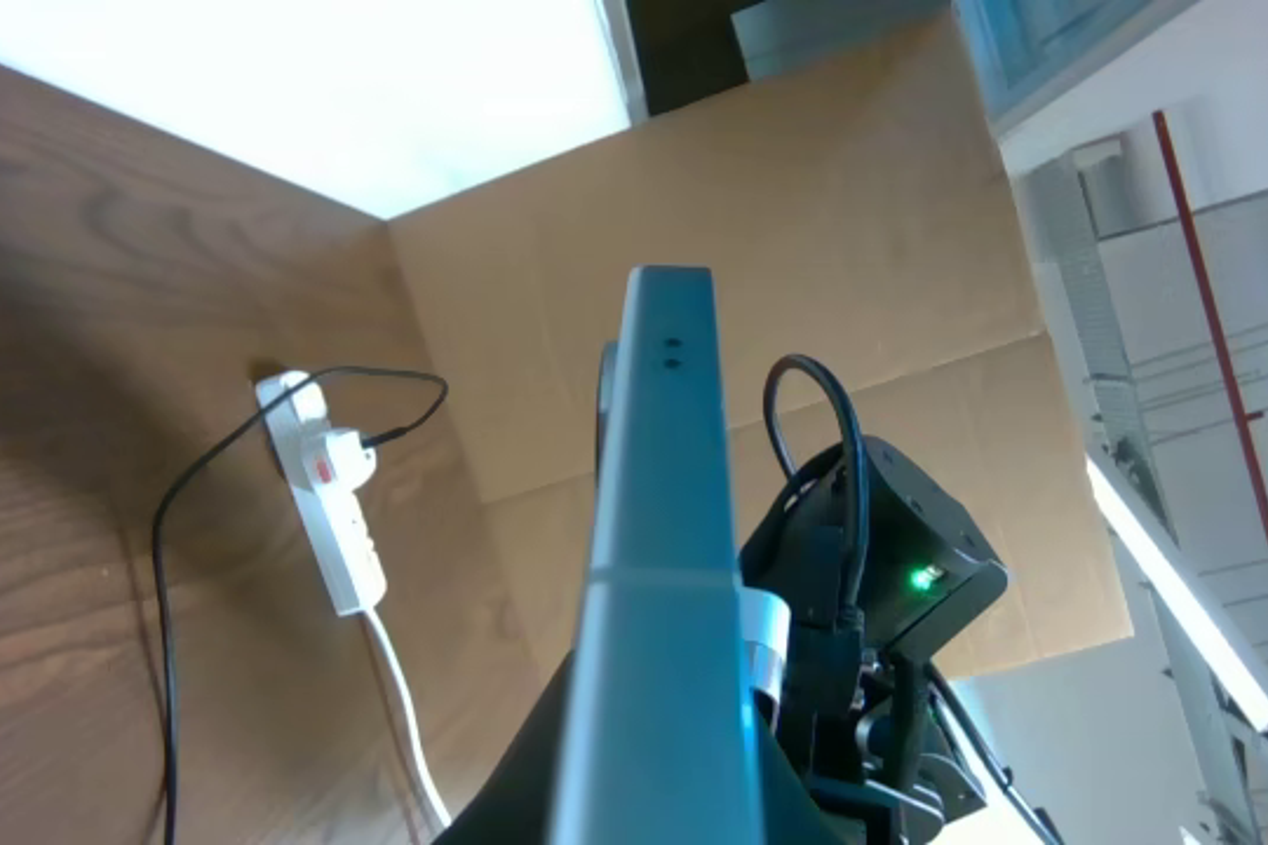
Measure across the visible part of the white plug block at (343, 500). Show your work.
Physical span ≈ 18.7 cm
Edge pixels: (302, 391), (380, 597)
Span in the image = √((380 − 302)² + (597 − 391)²) = 220 px
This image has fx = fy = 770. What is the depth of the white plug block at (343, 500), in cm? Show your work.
Distance = focal length × physical span ÷ span in the image = 770 × 18.7 ÷ 220 = 65.5 cm
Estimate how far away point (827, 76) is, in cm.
94.1
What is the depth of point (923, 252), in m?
0.95
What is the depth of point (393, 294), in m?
0.99
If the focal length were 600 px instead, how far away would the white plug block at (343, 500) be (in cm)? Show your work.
Distance = focal length × physical span ÷ span in the image = 600 × 18.7 ÷ 220 = 51.0 cm
